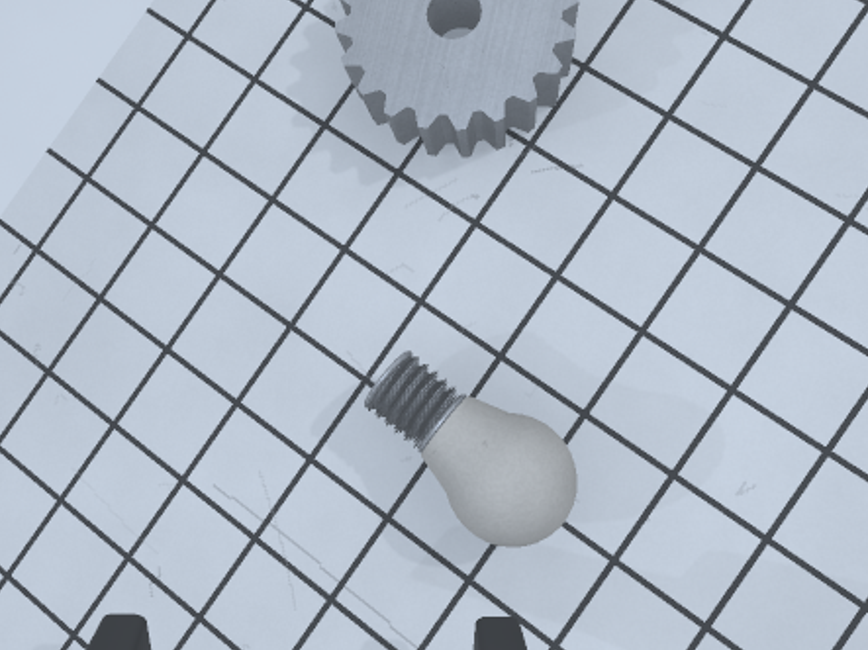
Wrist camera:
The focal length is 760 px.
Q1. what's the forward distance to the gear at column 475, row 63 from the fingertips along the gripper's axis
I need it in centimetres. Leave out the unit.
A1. 7.2

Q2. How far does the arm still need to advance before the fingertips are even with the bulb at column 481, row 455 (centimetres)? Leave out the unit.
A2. 2.1

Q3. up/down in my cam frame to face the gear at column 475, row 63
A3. up

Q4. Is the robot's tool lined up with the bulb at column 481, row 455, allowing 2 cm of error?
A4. no

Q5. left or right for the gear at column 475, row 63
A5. right

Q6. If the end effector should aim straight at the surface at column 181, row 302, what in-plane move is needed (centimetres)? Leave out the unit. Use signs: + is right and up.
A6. [-3.9, 4.0]

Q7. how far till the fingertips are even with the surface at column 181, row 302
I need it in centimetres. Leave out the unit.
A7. 7.3

